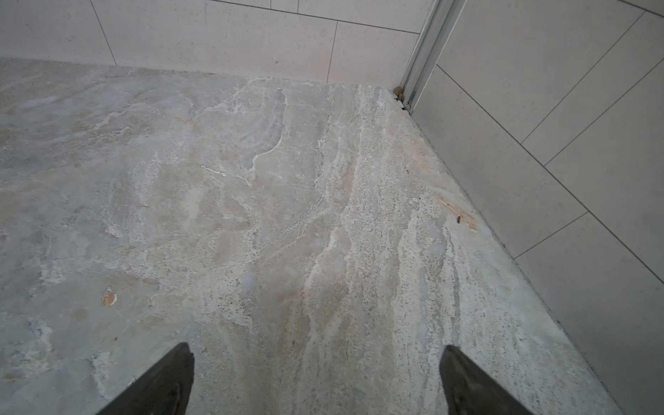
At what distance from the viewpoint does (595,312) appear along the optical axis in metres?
0.230

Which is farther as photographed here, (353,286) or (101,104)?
(101,104)

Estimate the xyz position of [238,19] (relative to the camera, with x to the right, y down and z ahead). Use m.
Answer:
(-0.128, -0.239, 0.325)

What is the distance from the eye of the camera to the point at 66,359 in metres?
0.134

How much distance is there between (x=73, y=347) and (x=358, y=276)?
0.623 ft

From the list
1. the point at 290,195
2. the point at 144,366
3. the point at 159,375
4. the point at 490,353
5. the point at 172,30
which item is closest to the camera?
the point at 159,375

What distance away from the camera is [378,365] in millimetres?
162

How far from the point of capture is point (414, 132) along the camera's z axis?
1.206 ft

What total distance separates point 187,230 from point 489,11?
42.0cm

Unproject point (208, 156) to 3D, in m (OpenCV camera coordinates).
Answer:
(-0.133, -0.051, 0.253)

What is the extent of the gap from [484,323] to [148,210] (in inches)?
11.59

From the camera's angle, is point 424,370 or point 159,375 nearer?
point 159,375

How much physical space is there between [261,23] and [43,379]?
0.395 metres

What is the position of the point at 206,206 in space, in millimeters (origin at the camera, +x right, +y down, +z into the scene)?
(-115, 0, 214)

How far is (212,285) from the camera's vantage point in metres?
0.174

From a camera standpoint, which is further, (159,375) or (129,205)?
(129,205)

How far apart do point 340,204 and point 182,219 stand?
0.145 meters

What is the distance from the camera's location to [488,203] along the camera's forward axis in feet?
1.057

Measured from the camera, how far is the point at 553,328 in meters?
0.206

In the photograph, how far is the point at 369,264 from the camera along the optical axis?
209 millimetres

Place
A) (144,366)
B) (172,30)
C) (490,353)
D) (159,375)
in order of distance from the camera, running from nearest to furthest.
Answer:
(159,375), (144,366), (490,353), (172,30)

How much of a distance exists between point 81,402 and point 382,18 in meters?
0.488

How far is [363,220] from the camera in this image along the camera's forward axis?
0.783 ft
